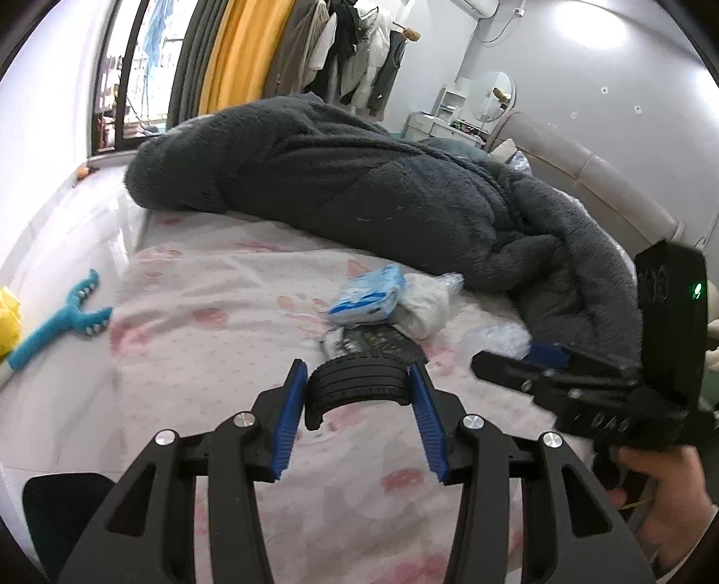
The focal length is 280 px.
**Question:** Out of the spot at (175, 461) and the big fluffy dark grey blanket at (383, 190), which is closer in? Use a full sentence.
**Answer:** In the depth comparison of the spot at (175, 461) and the big fluffy dark grey blanket at (383, 190), the closer one is the spot at (175, 461).

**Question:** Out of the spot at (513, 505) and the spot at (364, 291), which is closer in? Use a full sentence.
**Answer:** In the depth comparison of the spot at (513, 505) and the spot at (364, 291), the closer one is the spot at (513, 505).

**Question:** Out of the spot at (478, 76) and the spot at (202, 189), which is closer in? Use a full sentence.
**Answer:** In the depth comparison of the spot at (478, 76) and the spot at (202, 189), the closer one is the spot at (202, 189).

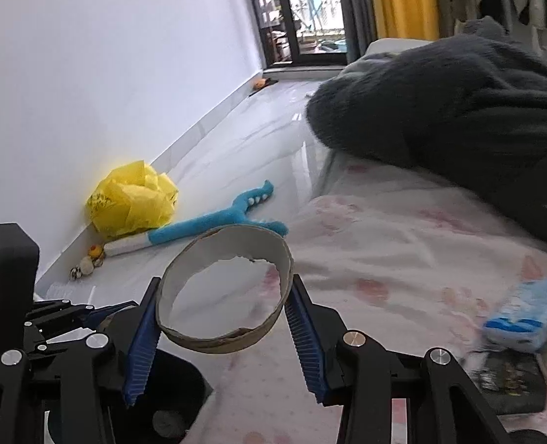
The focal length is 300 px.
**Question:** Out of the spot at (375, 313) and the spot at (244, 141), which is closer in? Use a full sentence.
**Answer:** In the depth comparison of the spot at (375, 313) and the spot at (244, 141), the closer one is the spot at (375, 313).

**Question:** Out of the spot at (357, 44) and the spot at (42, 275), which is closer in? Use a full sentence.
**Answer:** In the depth comparison of the spot at (357, 44) and the spot at (42, 275), the closer one is the spot at (42, 275).

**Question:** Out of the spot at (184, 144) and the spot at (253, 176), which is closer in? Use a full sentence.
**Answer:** In the depth comparison of the spot at (184, 144) and the spot at (253, 176), the closer one is the spot at (253, 176).

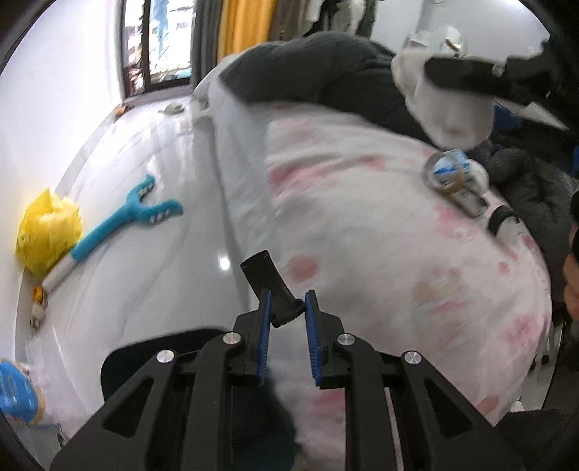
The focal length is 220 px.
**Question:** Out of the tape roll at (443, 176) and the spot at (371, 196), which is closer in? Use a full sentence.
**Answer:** In the depth comparison of the tape roll at (443, 176) and the spot at (371, 196), the closer one is the spot at (371, 196).

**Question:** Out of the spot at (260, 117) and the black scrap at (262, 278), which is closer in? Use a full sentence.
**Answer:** In the depth comparison of the spot at (260, 117) and the black scrap at (262, 278), the closer one is the black scrap at (262, 278).

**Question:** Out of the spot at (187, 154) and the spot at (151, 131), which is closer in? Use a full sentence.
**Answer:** In the depth comparison of the spot at (187, 154) and the spot at (151, 131), the closer one is the spot at (187, 154).

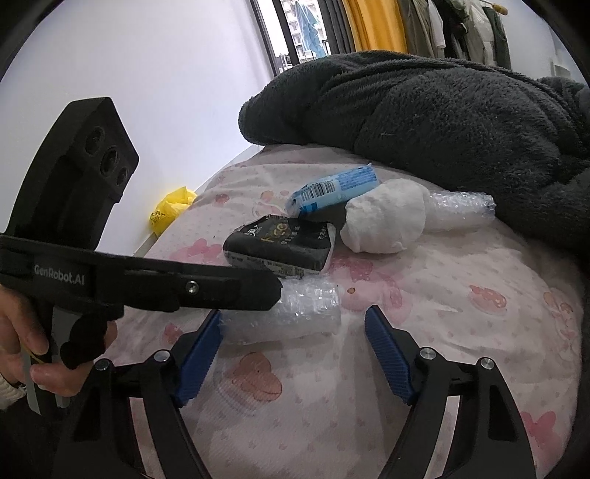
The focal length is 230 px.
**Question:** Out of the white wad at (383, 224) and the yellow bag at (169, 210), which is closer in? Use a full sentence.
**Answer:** In the depth comparison of the white wad at (383, 224) and the yellow bag at (169, 210), the closer one is the white wad.

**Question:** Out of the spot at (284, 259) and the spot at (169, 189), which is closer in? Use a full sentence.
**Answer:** In the depth comparison of the spot at (284, 259) and the spot at (169, 189), the closer one is the spot at (284, 259).

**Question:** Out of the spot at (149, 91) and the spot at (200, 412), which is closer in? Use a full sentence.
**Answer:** In the depth comparison of the spot at (149, 91) and the spot at (200, 412), the closer one is the spot at (200, 412).

